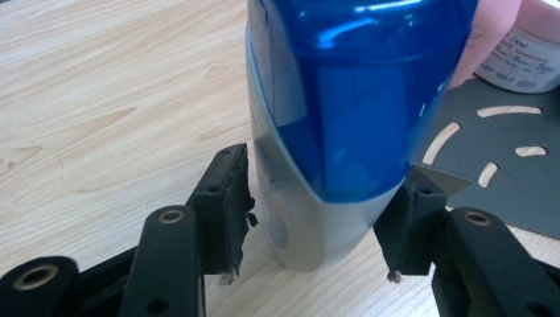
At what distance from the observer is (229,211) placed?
79 millimetres

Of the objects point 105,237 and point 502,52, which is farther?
point 502,52

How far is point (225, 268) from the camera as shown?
3.15 inches

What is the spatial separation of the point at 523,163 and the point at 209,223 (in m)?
0.244

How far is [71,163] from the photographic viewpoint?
0.207 m

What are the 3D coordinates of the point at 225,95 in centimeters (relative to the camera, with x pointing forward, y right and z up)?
(24.0, -4.6, 5.3)

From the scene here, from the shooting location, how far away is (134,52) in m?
0.262

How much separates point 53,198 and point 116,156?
4.8 cm

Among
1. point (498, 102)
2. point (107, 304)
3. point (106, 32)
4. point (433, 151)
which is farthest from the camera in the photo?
point (106, 32)

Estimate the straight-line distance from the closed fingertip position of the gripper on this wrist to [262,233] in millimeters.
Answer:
86

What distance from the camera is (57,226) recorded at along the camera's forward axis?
0.609 feet

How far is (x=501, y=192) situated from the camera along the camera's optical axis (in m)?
0.202

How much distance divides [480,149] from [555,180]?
0.053 meters

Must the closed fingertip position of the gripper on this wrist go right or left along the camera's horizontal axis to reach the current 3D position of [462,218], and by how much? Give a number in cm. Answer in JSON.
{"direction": "right", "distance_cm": 3.5}

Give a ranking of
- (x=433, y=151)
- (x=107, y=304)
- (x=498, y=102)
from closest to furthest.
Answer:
(x=107, y=304)
(x=433, y=151)
(x=498, y=102)

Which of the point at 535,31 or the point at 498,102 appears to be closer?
the point at 535,31

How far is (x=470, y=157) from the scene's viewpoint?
0.215 metres

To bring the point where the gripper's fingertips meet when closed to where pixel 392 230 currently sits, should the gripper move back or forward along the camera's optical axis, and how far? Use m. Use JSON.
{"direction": "back", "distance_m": 0.027}

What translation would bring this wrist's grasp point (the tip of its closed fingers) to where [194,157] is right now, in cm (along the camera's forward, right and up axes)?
(9.8, -7.3, 0.8)

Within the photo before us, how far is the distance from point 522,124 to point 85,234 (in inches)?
13.17

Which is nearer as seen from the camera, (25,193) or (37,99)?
(25,193)

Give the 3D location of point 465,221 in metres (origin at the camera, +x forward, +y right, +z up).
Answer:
(0.068, 0.045, -0.015)

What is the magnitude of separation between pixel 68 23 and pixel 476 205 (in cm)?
39.0

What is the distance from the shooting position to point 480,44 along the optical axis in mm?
194

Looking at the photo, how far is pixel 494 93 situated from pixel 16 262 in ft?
1.226

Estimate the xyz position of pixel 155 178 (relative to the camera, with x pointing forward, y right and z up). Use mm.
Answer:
(203, -89, -14)

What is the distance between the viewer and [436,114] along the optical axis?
23.4 centimetres
